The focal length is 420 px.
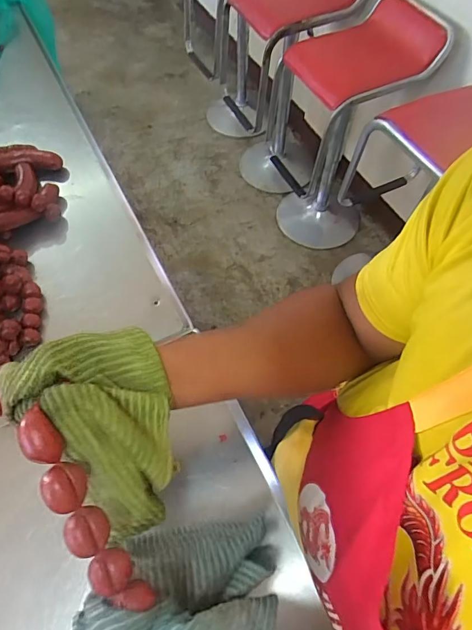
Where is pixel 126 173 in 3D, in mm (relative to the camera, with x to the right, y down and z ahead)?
(-565, -728, 2135)

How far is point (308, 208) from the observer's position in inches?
77.60

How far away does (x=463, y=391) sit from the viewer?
0.912 feet

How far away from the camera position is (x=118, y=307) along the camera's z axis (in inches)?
32.54

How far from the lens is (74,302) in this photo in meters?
0.82

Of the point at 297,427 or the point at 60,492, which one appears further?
the point at 297,427

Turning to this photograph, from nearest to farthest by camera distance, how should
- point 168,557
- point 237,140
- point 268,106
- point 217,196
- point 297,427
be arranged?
point 168,557 → point 297,427 → point 268,106 → point 217,196 → point 237,140

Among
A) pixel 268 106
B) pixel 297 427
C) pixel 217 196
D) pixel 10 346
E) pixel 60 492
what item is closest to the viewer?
pixel 60 492

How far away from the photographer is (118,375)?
37.6cm

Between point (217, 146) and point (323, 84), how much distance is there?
982mm

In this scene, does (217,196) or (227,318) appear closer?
(227,318)

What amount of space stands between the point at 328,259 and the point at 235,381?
153.2 cm

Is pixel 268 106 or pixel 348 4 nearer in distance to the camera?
pixel 348 4

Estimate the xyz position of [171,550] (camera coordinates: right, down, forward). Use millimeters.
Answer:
(-66, 242, 436)

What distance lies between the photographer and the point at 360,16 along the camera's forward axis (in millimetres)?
1527

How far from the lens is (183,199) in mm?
2042

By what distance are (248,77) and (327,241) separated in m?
1.13

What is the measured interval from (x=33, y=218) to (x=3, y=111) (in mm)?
432

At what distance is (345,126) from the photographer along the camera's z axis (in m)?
1.60

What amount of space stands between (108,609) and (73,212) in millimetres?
794

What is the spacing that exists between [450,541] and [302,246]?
5.443ft

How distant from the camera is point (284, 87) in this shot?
1.83 metres

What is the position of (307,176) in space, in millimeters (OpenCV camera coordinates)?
(344, -672, 2059)
